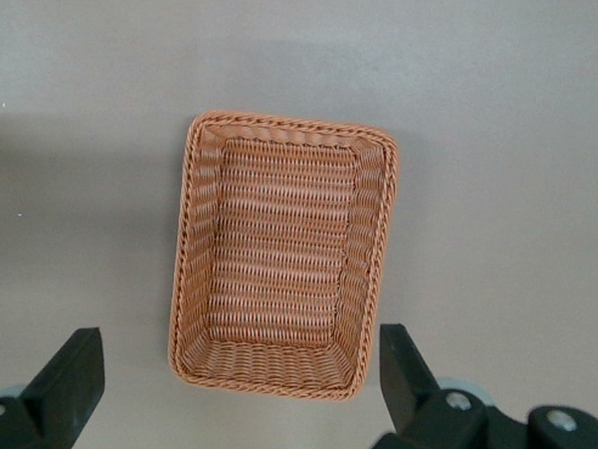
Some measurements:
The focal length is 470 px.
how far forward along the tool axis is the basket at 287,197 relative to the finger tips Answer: 17.2in
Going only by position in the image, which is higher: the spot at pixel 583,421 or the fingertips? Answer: the fingertips
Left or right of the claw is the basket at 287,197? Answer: right
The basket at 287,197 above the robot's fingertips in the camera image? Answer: yes
